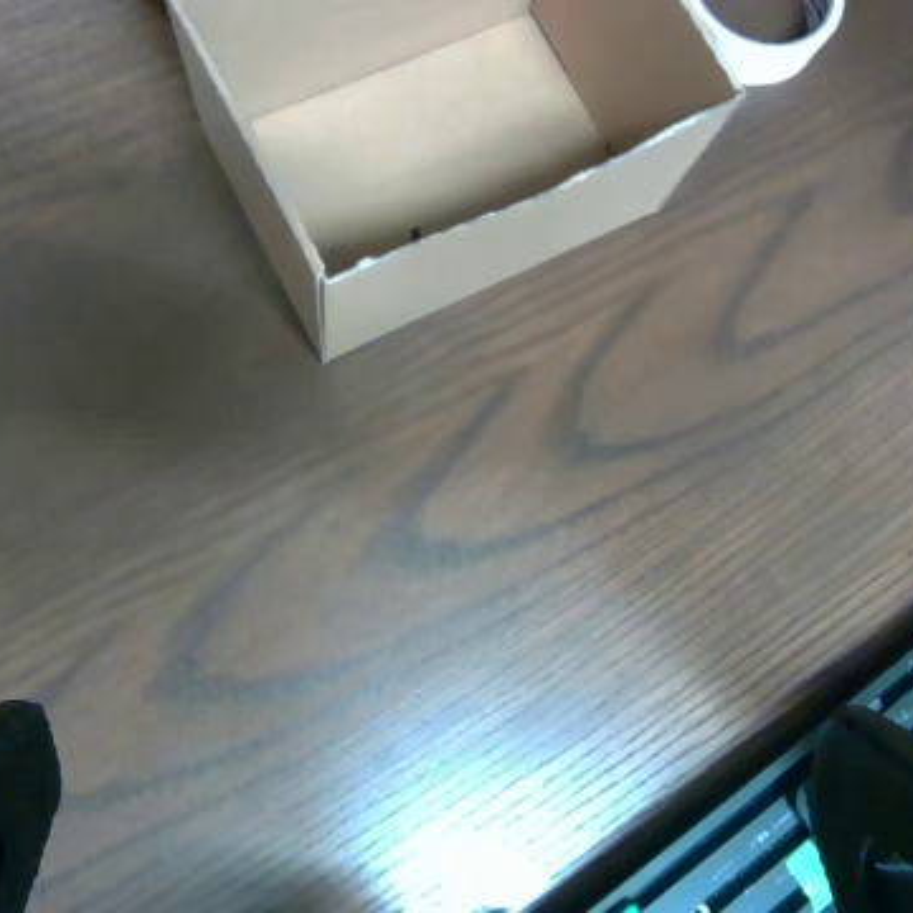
Operator: Forward gap along the approach axis between gripper tips and the box @ (x=447, y=135) in millimeters? Format: JSON
Robot: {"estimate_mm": 378}
Operator: the move, not forward, that aims the claw at the tape roll @ (x=762, y=62) in millimeters? Format: JSON Count left and up as positive.
Robot: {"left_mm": -174, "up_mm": 70}
Operator: Lateral offset, tool tip to the box @ (x=447, y=135) in millimeters? Format: JSON Count left as positive.
Robot: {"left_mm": -9}
